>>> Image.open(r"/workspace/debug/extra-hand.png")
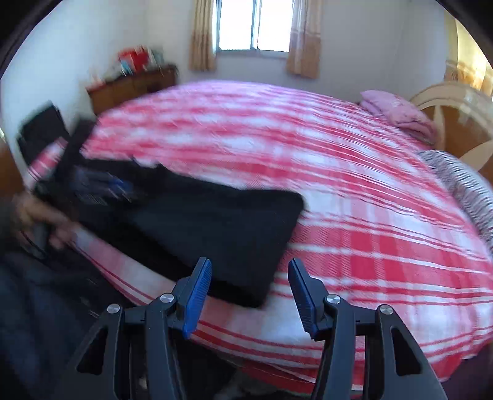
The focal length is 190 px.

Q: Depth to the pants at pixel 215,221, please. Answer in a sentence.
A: The camera is 21.8 cm from the pants at pixel 215,221.
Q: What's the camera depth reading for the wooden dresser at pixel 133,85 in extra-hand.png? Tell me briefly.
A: Estimated at 148.8 cm.
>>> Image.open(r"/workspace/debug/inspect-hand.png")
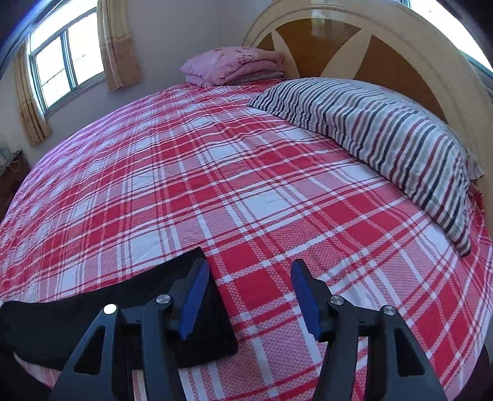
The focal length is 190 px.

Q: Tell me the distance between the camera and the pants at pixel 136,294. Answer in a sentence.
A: I'd estimate 14.6 cm.
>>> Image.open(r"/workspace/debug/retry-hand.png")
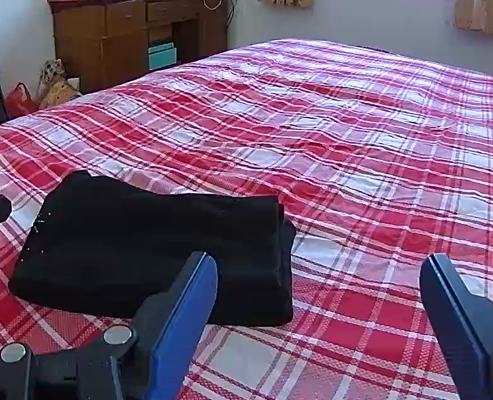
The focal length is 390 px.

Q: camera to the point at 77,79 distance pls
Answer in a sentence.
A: I'd say 202.1 cm.
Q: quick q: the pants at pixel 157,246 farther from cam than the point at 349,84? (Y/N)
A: N
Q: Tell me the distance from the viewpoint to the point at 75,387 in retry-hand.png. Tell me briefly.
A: Estimated at 7.5 cm.
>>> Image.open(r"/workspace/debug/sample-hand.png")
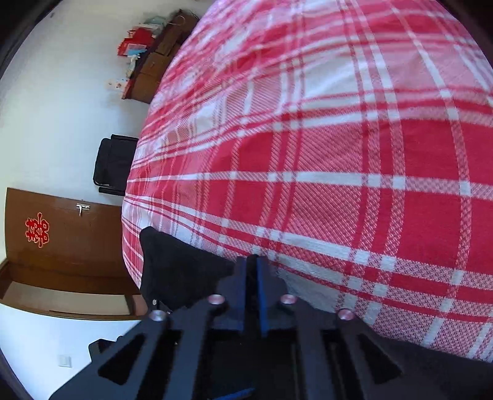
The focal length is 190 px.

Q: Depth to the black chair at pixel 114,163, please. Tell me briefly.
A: Approximately 155.9 cm.
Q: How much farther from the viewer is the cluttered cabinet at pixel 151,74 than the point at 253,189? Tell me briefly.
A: Around 106.4 cm, I think.
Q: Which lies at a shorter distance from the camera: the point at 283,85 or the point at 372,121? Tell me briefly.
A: The point at 372,121.
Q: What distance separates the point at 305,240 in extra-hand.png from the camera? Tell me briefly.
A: 20.1 cm, roughly.
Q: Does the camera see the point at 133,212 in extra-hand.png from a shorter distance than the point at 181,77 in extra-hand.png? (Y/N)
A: Y
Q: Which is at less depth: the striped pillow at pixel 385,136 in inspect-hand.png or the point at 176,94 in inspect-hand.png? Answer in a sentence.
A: That would be the striped pillow at pixel 385,136 in inspect-hand.png.
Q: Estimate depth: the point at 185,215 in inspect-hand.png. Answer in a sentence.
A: Its depth is about 24.8 cm.
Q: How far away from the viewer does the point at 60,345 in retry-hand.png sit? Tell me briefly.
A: Maybe 31.3 cm.
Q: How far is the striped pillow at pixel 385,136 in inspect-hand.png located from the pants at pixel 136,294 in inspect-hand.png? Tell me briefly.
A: 40.0 cm or so.
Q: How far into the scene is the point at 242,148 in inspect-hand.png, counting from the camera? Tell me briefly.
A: About 34.9 cm from the camera.
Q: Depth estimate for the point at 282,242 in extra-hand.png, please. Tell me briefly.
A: Roughly 18.4 cm from the viewpoint.
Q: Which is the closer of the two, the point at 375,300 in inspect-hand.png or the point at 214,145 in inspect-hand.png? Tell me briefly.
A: The point at 375,300 in inspect-hand.png.
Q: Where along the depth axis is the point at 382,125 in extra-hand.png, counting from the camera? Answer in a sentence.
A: I'd say 73.2 cm.
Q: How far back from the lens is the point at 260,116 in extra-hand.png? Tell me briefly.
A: 56.5 cm.
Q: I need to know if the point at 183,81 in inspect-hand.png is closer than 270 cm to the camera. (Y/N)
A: Y
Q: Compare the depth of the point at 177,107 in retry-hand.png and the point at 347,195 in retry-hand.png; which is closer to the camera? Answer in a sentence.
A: The point at 347,195 in retry-hand.png is the nearer one.
